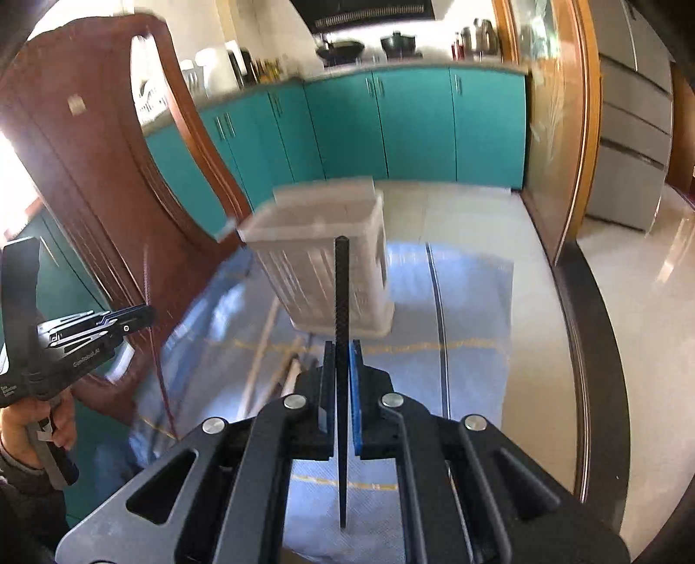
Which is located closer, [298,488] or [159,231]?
[298,488]

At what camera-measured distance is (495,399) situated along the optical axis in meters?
0.226

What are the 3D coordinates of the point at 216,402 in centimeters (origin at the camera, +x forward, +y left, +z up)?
(28.9, 16.3, -15.5)

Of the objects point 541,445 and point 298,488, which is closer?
point 298,488

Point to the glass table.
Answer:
[543, 347]

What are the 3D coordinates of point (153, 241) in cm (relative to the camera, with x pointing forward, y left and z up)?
(29.6, 26.1, 5.5)

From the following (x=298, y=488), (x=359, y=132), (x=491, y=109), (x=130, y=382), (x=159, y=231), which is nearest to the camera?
(x=298, y=488)

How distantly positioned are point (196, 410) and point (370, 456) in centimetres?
31.7

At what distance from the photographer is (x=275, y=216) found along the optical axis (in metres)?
0.310

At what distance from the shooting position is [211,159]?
1.242 feet

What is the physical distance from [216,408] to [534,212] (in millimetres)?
1495

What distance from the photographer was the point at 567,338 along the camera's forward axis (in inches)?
25.70

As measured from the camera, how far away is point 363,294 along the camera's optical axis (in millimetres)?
281

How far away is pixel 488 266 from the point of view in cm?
36.7

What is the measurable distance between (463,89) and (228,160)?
3.952 ft

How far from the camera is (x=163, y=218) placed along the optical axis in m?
0.311

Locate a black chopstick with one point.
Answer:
[342,295]

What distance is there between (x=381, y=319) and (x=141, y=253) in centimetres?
32.6

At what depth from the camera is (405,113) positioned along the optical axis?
1.236 meters
